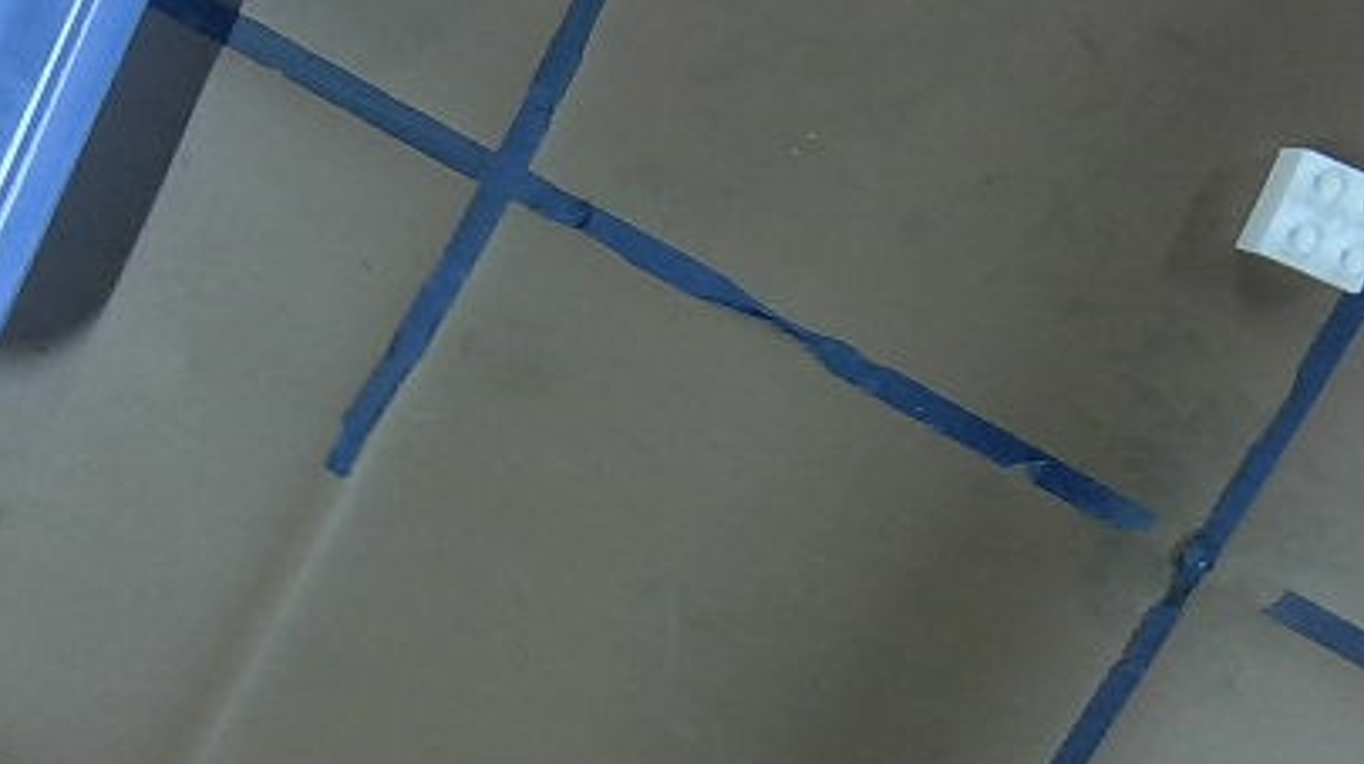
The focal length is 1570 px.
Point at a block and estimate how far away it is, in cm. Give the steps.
Pixel: (1321, 213)
Endpoints: (1298, 271), (1344, 166)
Size in pixels = √((1344 - 1298)² + (271 - 166)²) = 115 px
True size ≈ 3.1 cm
Distance = focal length × true size / size in pixels = 1570 × 3.1 / 115 = 42.3 cm
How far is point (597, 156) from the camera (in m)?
0.452
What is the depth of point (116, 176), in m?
0.451
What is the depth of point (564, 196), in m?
0.454
